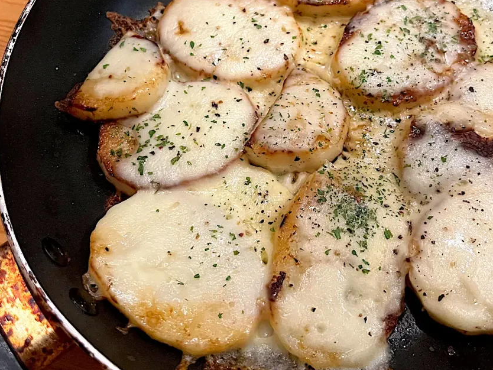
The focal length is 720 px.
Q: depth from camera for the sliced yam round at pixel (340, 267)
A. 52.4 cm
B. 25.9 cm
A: B.
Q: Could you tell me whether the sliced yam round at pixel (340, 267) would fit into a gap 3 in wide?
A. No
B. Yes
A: B.
